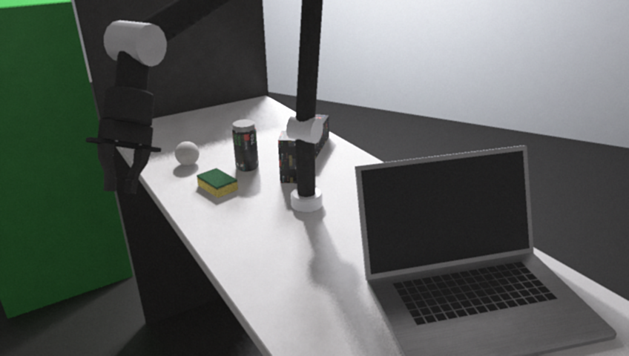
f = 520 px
Using depth, how far is the laptop at (465, 259) from the jar at (245, 145), in cm?

64.5

How much distance lies between the sponge at (217, 182) and the point at (287, 239), point to point, in cm?

27.8

How far away does the ball at (187, 153) sit from the point where this was shot, in cm?

140.2

